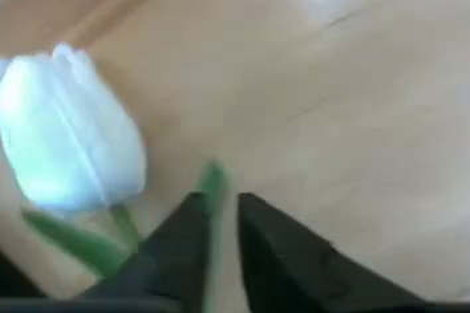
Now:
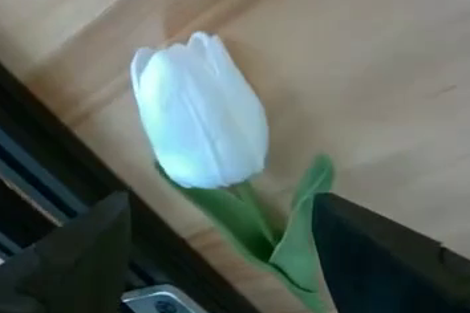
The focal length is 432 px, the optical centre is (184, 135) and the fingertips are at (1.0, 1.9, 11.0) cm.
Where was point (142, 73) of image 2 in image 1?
[2, 79]
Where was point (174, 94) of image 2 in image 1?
[40, 97]
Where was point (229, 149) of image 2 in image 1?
[107, 157]
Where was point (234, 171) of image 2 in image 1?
[115, 184]
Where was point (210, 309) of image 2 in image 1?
out of view
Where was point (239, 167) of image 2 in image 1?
[121, 179]
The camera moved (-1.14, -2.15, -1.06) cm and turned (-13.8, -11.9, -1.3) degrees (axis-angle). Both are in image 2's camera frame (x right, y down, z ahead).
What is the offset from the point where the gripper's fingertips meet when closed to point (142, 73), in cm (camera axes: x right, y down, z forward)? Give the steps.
Same point in image 1: (2, 79)
Lens distortion: small
With the camera's turn undone = (2, 79) rotated by (13.8, 11.9, 1.3) degrees = (96, -29)
Shift in y = -29 - 73 = -102 px
Pixels from centre = -29 - 135 = -164 px
Depth = (focal length * move down - pixels from centre * move ahead) / shift = (432 * (-2.15) - (-164) * (-1.06)) / (-102) = (-928.8 - 173.84) / (-102) = -1102.64 / (-102) = 10.8 cm
Right of the camera = (x - centre x) * depth / focal length = (142 - 184) * 10.8 / 432 = -1.1 cm
Down from the camera = (y - centre y) * depth / focal length = (73 - 135) * 10.8 / 432 = -1.6 cm
Offset = (right, down, depth) - fingertips = (-1.1, -1.6, 10.8) - (1.0, 1.9, 11.0) = (-2.1, -3.5, -0.2) cm
Between the fingers? no
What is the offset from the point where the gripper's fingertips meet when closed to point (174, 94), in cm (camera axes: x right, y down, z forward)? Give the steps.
Same point in image 1: (40, 97)
Lens distortion: small
With the camera's turn undone = (40, 97) rotated by (13.8, 11.9, 1.3) degrees = (132, -11)
Shift in y = -11 - 94 = -105 px
Pixels from centre = -11 - 135 = -146 px
Depth = (focal length * move down - pixels from centre * move ahead) / shift = (432 * (-2.15) - (-146) * (-1.06)) / (-105) = (-928.8 - 154.76) / (-105) = -1083.56 / (-105) = 10.3 cm
Right of the camera = (x - centre x) * depth / focal length = (174 - 184) * 10.3 / 432 = -0.2 cm
Down from the camera = (y - centre y) * depth / focal length = (94 - 135) * 10.3 / 432 = -1.0 cm
Offset = (right, down, depth) - fingertips = (-0.2, -1.0, 10.3) - (1.0, 1.9, 11.0) = (-1.2, -2.9, -0.7) cm
Between the fingers? no
